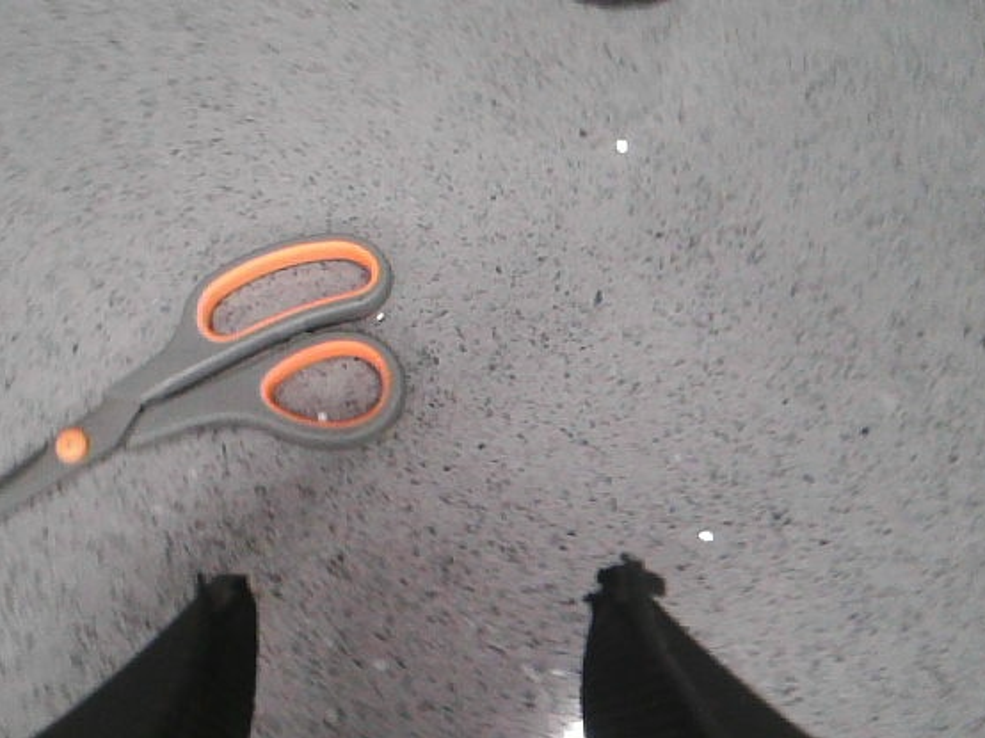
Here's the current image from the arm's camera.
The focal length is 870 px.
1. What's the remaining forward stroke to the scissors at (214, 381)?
18.3 centimetres
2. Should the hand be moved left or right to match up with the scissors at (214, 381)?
Left
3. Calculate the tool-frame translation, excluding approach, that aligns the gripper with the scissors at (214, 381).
6.9 centimetres to the left, then 2.9 centimetres down
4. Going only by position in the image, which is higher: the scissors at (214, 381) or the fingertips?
The scissors at (214, 381)
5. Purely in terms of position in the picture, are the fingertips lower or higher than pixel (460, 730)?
Higher
